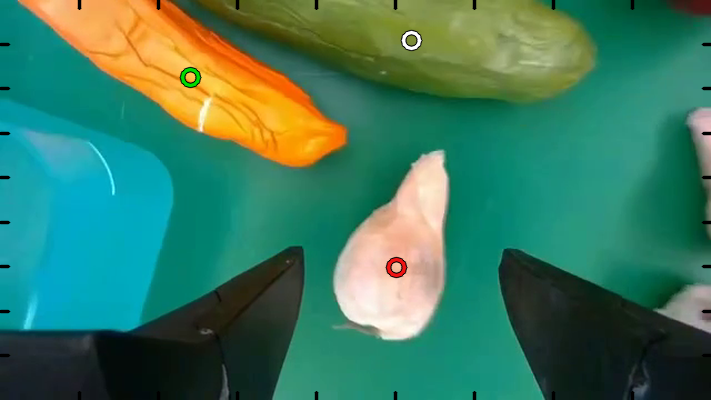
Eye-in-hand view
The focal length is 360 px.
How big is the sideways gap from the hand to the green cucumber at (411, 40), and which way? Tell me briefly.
Approximately 7 mm to the right.
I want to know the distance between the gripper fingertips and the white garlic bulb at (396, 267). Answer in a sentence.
The white garlic bulb at (396, 267) is 26 mm away.
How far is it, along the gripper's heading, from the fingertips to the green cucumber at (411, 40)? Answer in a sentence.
The green cucumber at (411, 40) is 33 mm ahead.
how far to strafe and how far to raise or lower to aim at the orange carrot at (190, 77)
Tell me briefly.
74 mm to the left and 54 mm up, roughly.
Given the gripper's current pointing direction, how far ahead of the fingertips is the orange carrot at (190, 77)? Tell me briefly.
Around 47 mm to go.
